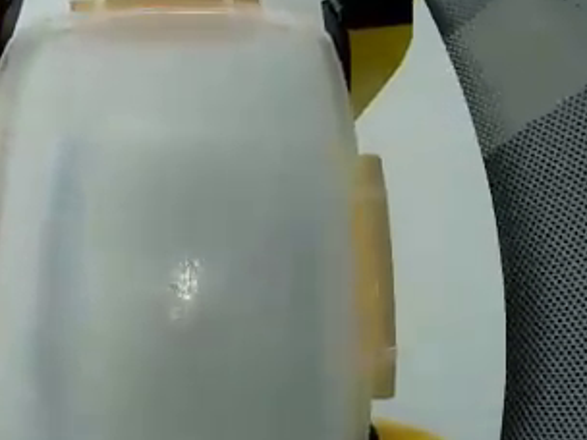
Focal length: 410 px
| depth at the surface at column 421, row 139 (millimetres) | 207 |
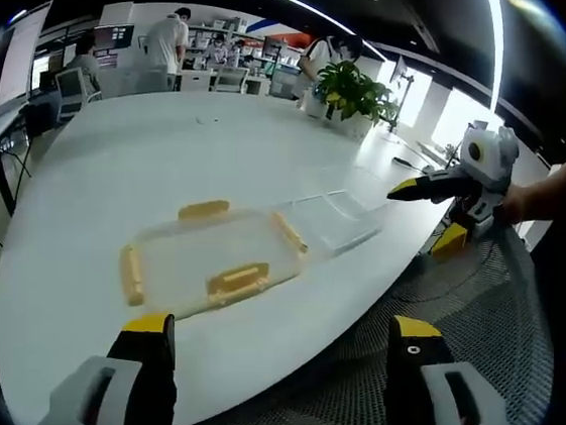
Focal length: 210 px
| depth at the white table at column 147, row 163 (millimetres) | 315 |
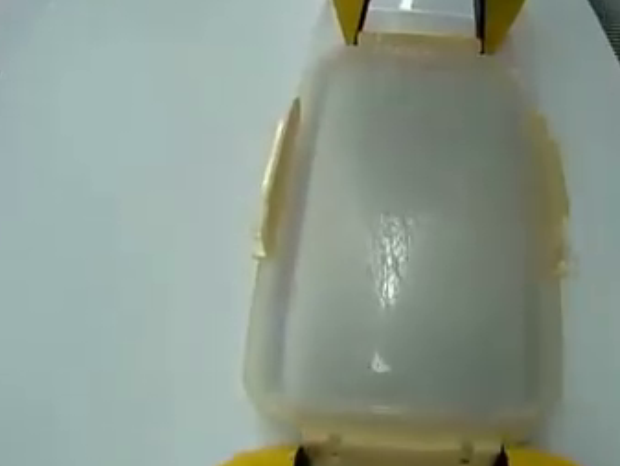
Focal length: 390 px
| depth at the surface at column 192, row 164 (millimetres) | 183 |
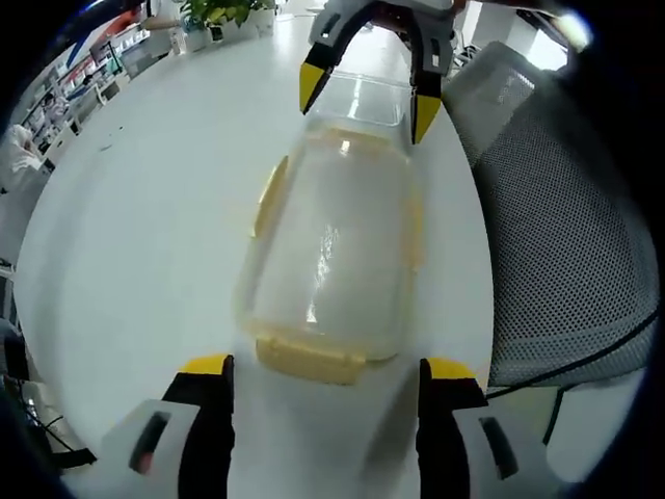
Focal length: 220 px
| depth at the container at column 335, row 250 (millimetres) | 150 |
